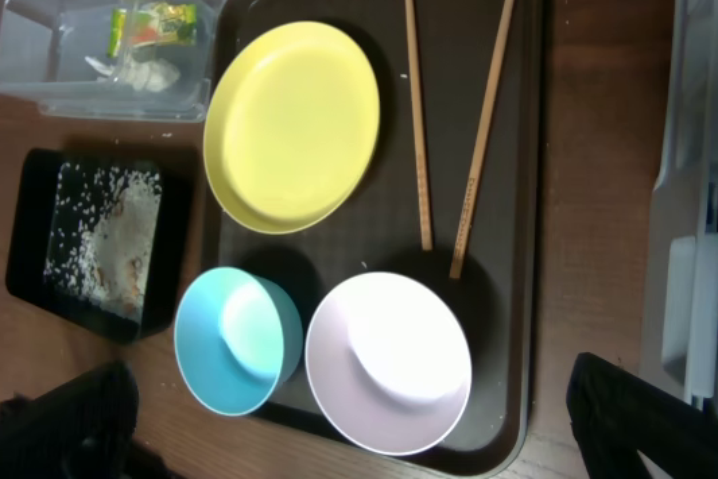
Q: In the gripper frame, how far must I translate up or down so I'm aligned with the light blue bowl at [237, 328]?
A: 17.3 cm down.
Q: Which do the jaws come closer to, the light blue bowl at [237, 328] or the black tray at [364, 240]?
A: The black tray.
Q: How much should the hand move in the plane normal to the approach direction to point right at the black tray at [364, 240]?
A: 1.5 cm right and 8.0 cm down.
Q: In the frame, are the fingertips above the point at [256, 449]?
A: Yes.
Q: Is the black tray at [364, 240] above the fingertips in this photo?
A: Yes.
